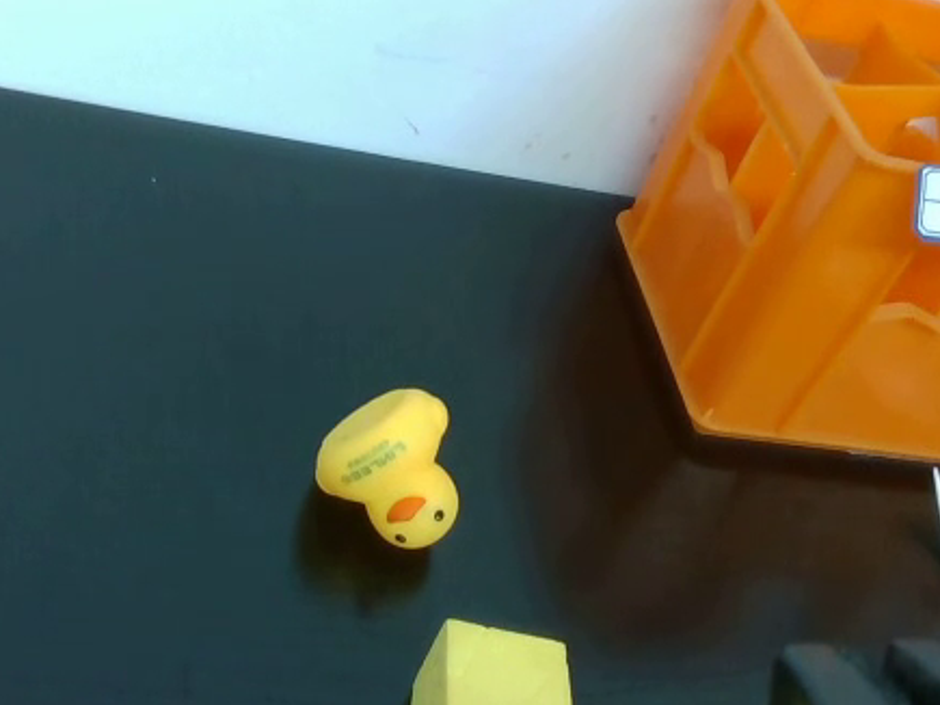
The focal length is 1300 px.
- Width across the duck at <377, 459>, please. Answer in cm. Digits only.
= 4.8
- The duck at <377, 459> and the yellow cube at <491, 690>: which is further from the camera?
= duck
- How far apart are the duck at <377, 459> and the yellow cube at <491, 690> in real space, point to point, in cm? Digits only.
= 9.1
